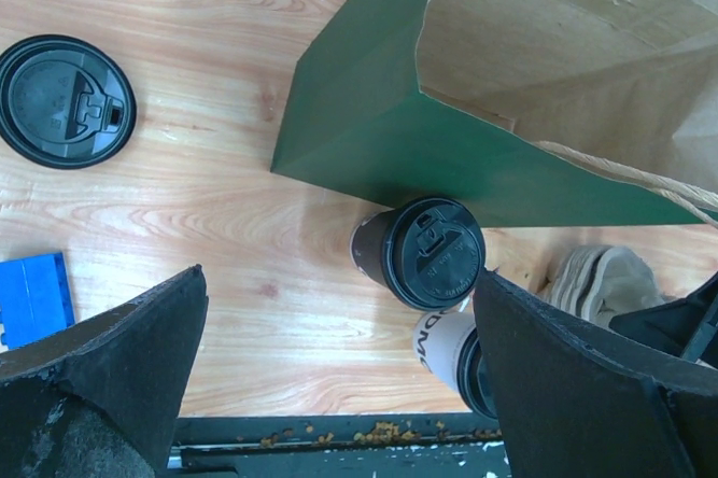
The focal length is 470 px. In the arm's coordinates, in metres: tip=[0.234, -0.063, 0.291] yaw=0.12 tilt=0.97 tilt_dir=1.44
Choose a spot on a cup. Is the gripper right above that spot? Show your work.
Cup: at (417, 241)
Spot straight below the gripper: (230, 253)
Error right in the image ≈ 0.121 m
Error up in the image ≈ 0.014 m
Image right, in the arm's axes = (cos(yaw), sin(yaw)) = (cos(0.12), sin(0.12)) = (0.993, 0.120)
Image up, in the arm's axes = (-sin(yaw), cos(yaw)) = (-0.120, 0.993)
Move = error right × image right + error up × image up = 0.121 × (0.993, 0.120) + 0.014 × (-0.120, 0.993) = (0.118, 0.028) m
New position = tip + move = (0.234, -0.063) + (0.118, 0.028) = (0.352, -0.035) m
Distance to move = √(0.118² + 0.028²) = 0.121 m
Lined up (within 0.02 m)? 0.121 ≥ 0.02, so no
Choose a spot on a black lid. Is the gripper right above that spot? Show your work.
Black lid: at (61, 103)
Spot straight below the gripper: (230, 253)
Error right in the image ≈ -0.129 m
Error up in the image ≈ 0.109 m
Image right, in the arm's axes = (cos(yaw), sin(yaw)) = (cos(0.12), sin(0.12)) = (0.993, 0.120)
Image up, in the arm's axes = (-sin(yaw), cos(yaw)) = (-0.120, 0.993)
Move = error right × image right + error up × image up = -0.129 × (0.993, 0.120) + 0.109 × (-0.120, 0.993) = (-0.141, 0.093) m
New position = tip + move = (0.234, -0.063) + (-0.141, 0.093) = (0.093, 0.030) m
Distance to move = √((-0.141)² + 0.093²) = 0.169 m
Lined up (within 0.02 m)? 0.169 ≥ 0.02, so no
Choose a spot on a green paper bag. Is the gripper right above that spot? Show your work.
Green paper bag: at (477, 58)
Spot straight below the gripper: (230, 253)
Error right in the image ≈ 0.164 m
Error up in the image ≈ 0.154 m
Image right, in the arm's axes = (cos(yaw), sin(yaw)) = (cos(0.12), sin(0.12)) = (0.993, 0.120)
Image up, in the arm's axes = (-sin(yaw), cos(yaw)) = (-0.120, 0.993)
Move = error right × image right + error up × image up = 0.164 × (0.993, 0.120) + 0.154 × (-0.120, 0.993) = (0.144, 0.173) m
New position = tip + move = (0.234, -0.063) + (0.144, 0.173) = (0.378, 0.110) m
Distance to move = √(0.144² + 0.173²) = 0.225 m
Lined up (within 0.02 m)? 0.225 ≥ 0.02, so no
